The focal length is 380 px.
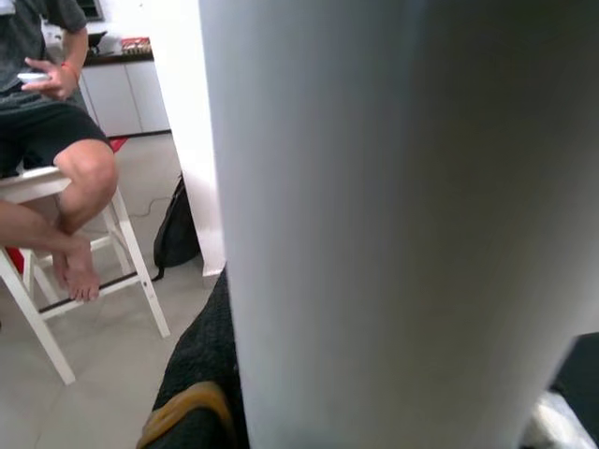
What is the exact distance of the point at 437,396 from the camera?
53 mm

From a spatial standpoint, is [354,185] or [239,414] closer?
[354,185]

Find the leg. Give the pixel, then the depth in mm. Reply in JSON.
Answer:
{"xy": [393, 225], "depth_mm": 45}

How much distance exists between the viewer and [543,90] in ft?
0.135

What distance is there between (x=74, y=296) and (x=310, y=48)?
53.66 inches

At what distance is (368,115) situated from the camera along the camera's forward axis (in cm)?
4.3

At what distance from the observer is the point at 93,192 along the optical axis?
99.0cm

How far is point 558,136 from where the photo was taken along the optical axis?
0.042 meters

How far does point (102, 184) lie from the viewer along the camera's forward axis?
98.8 centimetres

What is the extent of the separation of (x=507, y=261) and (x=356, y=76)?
1.13 inches

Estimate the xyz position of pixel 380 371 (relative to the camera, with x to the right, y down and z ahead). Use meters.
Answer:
(0.011, 0.021, 0.052)

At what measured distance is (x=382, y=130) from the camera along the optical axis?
0.043 meters

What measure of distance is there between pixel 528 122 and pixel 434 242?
1.7 cm

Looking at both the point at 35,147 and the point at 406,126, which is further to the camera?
the point at 35,147

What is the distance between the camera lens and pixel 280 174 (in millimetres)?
47

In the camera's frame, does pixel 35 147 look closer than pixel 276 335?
No

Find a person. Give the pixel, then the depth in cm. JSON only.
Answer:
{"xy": [91, 176], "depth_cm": 96.8}

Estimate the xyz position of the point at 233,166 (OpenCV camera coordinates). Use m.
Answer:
(-0.009, -0.007, 0.051)
